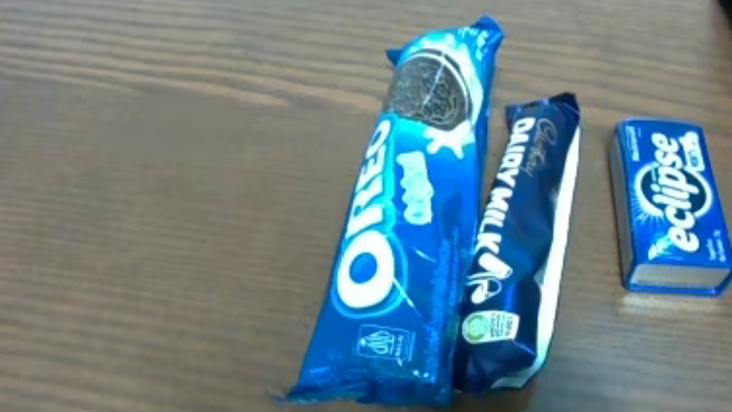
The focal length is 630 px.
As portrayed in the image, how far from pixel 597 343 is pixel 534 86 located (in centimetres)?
14.7

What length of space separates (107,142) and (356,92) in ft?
0.380

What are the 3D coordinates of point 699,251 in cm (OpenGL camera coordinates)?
(12.3, -1.6, -21.8)

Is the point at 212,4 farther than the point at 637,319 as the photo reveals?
Yes

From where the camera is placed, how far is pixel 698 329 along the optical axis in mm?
220

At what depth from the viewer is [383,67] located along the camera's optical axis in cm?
33.5

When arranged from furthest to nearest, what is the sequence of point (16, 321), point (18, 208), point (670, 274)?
point (18, 208) > point (16, 321) > point (670, 274)

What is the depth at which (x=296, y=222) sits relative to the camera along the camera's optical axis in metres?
0.269

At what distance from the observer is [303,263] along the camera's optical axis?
0.836 feet

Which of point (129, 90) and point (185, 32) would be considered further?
point (185, 32)

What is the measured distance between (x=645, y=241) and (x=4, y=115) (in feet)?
0.966

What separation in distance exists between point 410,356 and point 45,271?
158 mm

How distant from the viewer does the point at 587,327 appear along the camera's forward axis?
0.225m

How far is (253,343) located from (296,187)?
7.6cm

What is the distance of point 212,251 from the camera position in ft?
0.862

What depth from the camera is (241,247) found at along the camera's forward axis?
26.2cm

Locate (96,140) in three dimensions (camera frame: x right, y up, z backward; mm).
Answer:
(-121, 28, -310)

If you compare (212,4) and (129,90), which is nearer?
(129,90)

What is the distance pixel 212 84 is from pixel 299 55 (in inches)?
1.84

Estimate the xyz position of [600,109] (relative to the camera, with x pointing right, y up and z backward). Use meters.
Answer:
(0.116, 0.048, -0.304)

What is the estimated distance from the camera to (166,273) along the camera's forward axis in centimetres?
25.7

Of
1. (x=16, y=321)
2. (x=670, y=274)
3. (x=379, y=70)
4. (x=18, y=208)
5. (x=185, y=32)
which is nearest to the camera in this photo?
(x=670, y=274)

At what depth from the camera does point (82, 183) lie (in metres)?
0.292
